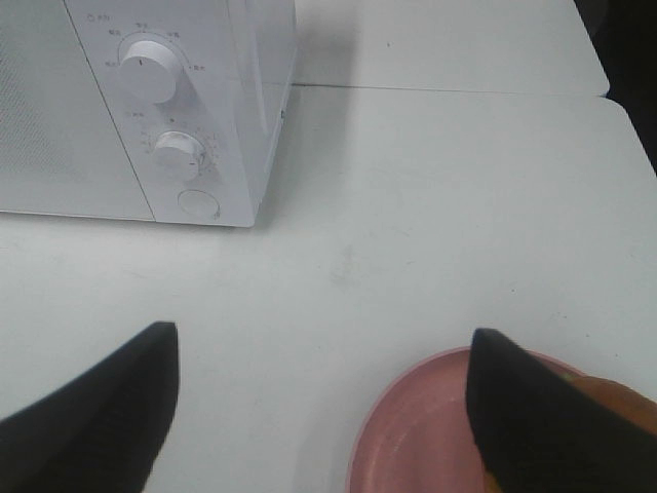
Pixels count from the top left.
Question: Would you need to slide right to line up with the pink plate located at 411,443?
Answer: Yes

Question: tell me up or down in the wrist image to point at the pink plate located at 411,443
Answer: down

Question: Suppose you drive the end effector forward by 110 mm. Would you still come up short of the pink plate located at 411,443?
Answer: Yes

